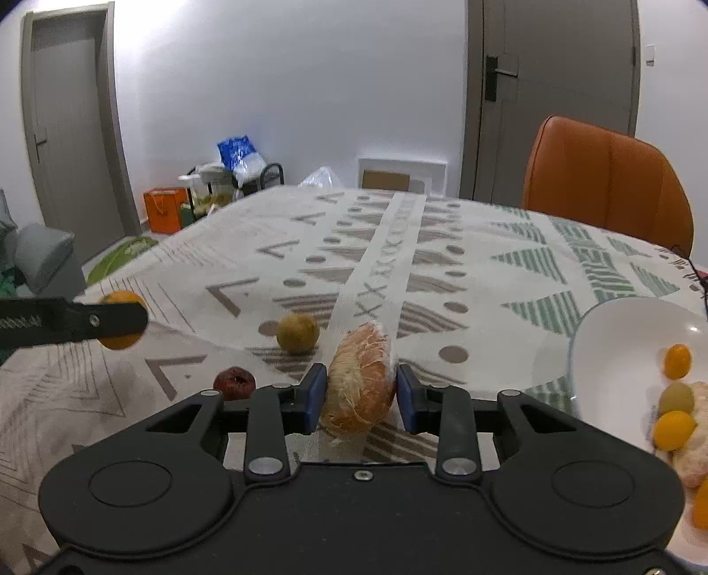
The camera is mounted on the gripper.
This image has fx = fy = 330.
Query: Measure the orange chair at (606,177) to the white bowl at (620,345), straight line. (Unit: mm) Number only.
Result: 615
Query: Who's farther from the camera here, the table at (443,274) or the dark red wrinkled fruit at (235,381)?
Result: table
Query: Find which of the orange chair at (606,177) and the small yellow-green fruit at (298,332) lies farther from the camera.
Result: orange chair
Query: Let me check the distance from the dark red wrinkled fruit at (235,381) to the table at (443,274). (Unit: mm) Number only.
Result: 188
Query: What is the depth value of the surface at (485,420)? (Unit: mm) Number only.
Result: 86
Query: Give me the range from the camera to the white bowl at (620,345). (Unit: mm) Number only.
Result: 170
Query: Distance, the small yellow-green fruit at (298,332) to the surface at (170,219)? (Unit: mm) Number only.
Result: 2393
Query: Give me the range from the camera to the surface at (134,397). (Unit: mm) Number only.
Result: 166
